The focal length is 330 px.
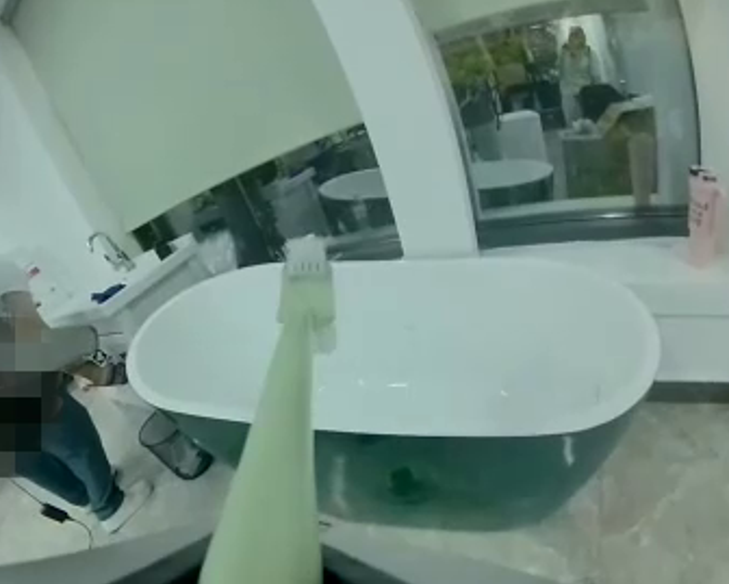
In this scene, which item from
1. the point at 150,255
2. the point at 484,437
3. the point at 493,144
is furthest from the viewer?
the point at 150,255

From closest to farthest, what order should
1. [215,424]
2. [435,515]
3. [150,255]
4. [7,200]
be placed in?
[215,424] < [435,515] < [150,255] < [7,200]

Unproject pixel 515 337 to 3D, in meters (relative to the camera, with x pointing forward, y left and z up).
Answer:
(0.912, -0.416, -0.112)

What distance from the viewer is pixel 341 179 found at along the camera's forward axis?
1.439 meters

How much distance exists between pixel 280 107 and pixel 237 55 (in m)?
0.231

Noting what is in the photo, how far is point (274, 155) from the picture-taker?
111.2 cm

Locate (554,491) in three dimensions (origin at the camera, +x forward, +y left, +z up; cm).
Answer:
(58.8, -41.2, -37.5)

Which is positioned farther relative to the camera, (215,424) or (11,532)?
(11,532)

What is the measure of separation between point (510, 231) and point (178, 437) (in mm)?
1463

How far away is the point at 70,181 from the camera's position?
1.299 metres

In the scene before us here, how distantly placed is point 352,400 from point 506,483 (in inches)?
23.92

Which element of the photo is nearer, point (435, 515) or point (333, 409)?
point (435, 515)

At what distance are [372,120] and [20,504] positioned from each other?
2600mm

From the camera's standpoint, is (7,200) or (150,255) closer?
(150,255)

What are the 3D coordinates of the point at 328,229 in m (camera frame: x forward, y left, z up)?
(1.634, 0.167, 0.310)

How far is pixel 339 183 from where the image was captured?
57.27 inches

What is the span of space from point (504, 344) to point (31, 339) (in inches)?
39.45

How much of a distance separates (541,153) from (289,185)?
100.9 cm

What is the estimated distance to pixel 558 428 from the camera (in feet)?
1.420

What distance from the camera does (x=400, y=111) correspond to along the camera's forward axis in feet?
2.765

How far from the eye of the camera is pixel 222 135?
1115mm

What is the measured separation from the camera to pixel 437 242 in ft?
3.250

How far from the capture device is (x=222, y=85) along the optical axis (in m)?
1.013
